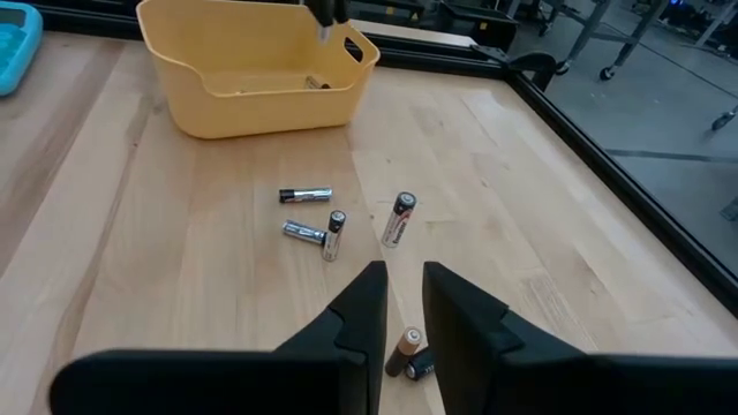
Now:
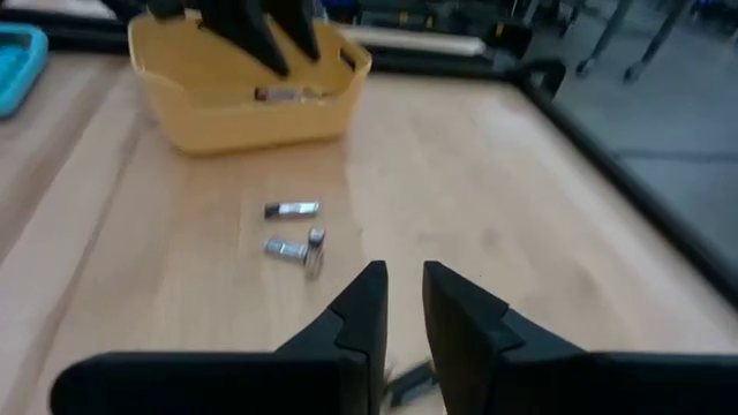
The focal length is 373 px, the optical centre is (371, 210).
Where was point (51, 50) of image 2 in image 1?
[45, 29]
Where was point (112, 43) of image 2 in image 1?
[108, 23]
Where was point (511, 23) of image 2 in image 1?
[496, 20]
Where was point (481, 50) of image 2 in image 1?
[474, 44]
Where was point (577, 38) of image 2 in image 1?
[556, 37]
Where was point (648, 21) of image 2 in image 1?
[622, 22]
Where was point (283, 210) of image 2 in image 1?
[297, 195]
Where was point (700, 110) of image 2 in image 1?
[669, 110]
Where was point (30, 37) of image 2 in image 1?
[24, 14]
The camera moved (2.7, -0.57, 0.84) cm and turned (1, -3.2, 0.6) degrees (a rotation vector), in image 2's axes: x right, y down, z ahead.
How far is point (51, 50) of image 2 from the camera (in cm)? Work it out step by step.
Same point in image 1: (45, 29)
Lens distortion: small
Without the rotation = (45, 29) rotated by (-1, 3.2, -0.6) degrees = (81, 48)
Disparity in x = 81 − 51 = 30 px
Pixels from centre = 81 − 371 = -290 px
Depth = (focal length × move right − pixels from centre × move ahead) / disparity = (373 × 2.7 − (-290) × 0.84) / 30 = (1007.1 − (-243.6)) / 30 = 1250.7 / 30 = 41.7 cm
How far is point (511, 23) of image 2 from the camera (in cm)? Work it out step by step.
Same point in image 1: (496, 20)
Lens distortion: small
Without the rotation = (496, 20) rotated by (-1, 3.2, -0.6) degrees = (516, 23)
Disparity in x = 516 − 511 = 5 px, too small to triangulate
Estimated depth ≈ 215.1 cm
